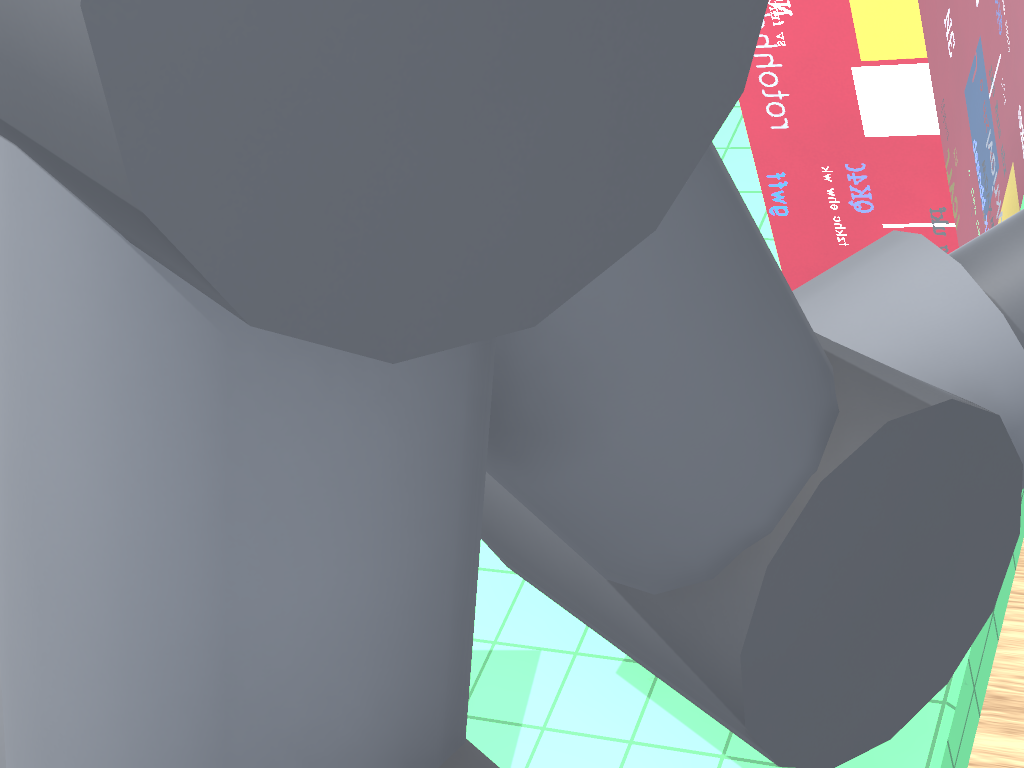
* **distance between pixel 975,685 and pixel 324,209 (cm):** 34.2
* **front-most of pixel 87,200, pixel 975,685:** pixel 87,200
* **pixel 659,366 depth value (cm):** 30.0
* **camera-to-pixel 324,209 distance (cm):** 19.2
* **pixel 451,581 z distance from camera (cm):** 25.4
